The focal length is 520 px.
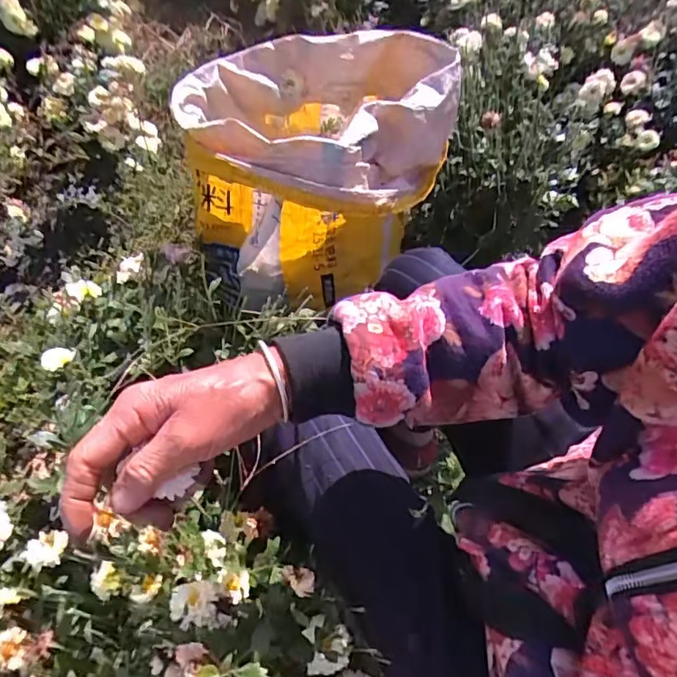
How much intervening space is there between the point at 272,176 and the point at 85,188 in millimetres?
880

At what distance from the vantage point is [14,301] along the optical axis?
1130 mm

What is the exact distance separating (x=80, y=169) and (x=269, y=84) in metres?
0.70

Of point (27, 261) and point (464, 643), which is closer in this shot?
point (464, 643)

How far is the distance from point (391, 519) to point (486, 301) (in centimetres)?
21.8

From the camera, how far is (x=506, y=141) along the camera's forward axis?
82.1cm

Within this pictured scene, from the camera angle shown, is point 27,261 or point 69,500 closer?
point 69,500

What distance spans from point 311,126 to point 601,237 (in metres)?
0.69

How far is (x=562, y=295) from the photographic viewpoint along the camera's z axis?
32.2 centimetres

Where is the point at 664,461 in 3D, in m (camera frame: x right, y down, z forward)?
(0.173, 0.066, 0.278)

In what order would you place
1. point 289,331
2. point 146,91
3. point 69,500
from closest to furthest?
1. point 69,500
2. point 289,331
3. point 146,91

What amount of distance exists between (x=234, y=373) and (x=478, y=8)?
1318mm

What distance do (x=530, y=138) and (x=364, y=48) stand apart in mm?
293

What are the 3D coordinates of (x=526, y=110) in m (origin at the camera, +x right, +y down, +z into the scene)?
(0.301, -0.366, 0.839)

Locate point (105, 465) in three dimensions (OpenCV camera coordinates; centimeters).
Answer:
(-14.0, 7.7, 31.5)

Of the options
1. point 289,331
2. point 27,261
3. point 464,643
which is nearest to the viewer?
point 464,643

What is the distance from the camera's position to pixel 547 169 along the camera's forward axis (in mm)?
833

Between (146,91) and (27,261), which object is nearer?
(27,261)

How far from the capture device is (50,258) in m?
1.22

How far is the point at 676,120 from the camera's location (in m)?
1.11

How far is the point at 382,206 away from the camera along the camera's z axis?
676 millimetres

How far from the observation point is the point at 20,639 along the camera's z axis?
0.45 m

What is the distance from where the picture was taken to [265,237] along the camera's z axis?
2.474 feet
